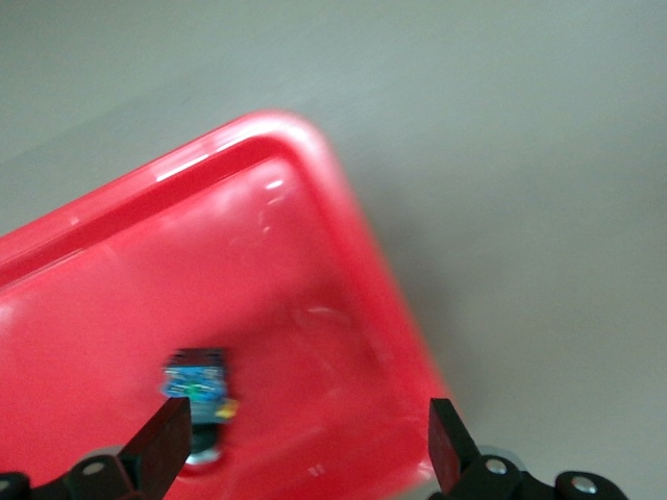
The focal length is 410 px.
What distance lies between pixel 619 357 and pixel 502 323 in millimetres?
102

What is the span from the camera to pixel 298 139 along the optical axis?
23.2 cm

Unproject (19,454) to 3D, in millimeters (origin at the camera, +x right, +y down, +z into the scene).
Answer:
(-218, 137, 276)

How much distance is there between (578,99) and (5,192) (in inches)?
14.75

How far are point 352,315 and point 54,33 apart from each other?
9.84 inches

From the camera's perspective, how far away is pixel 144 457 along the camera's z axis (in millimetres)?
115

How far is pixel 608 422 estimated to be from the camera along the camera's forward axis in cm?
31.7

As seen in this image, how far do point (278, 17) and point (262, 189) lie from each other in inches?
4.11

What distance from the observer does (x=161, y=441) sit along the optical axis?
0.124 metres

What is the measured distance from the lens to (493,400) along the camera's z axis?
1.000 ft

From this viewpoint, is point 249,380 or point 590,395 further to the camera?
point 590,395

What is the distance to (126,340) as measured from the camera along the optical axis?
0.884 ft

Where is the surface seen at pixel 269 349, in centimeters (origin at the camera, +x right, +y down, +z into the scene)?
(-4.7, 6.6, 28.0)

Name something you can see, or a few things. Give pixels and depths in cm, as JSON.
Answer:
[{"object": "red tray", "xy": [313, 260], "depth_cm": 27.2}]

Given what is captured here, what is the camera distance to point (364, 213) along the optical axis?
0.271 meters

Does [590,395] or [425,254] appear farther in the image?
[590,395]

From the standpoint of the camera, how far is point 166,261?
0.862 ft

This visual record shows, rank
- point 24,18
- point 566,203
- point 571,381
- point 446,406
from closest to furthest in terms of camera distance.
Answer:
1. point 446,406
2. point 24,18
3. point 566,203
4. point 571,381
